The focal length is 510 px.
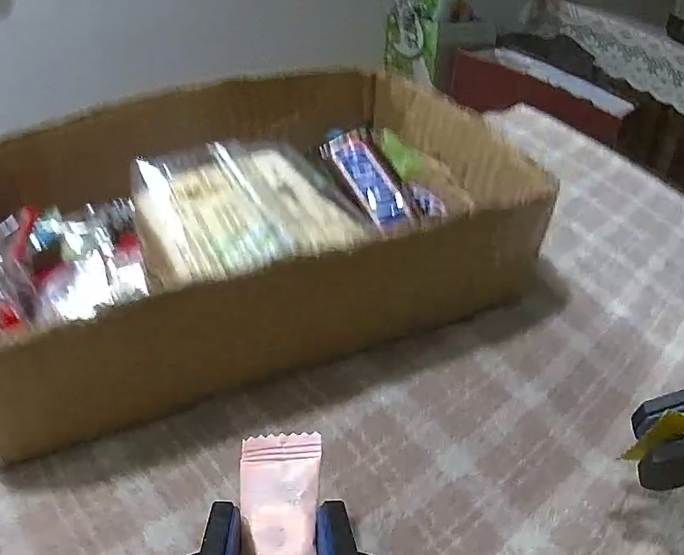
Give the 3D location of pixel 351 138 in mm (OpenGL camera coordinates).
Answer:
(6, 68, -245)

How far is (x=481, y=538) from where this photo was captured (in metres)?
0.148

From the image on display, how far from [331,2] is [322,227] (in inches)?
27.85

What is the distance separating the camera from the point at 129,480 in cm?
15.4

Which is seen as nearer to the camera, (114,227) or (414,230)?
(414,230)

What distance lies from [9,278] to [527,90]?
82.8cm

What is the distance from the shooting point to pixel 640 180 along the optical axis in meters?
0.377

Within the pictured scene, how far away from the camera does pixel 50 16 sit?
48.7 centimetres

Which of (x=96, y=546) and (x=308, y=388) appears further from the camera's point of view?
(x=308, y=388)

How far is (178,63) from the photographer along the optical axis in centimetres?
64.4

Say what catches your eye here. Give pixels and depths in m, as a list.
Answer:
- pink plaid tablecloth [454,432]: 0.180 m

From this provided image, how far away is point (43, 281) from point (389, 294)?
13.2cm

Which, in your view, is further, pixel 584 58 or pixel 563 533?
pixel 584 58

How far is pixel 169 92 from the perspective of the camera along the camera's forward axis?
26.5cm

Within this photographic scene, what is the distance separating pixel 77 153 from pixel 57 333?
16.9 cm

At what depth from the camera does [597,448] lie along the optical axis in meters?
0.178

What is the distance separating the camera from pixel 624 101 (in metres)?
0.822

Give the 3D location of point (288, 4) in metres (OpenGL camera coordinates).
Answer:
(-0.068, 0.430, -0.712)
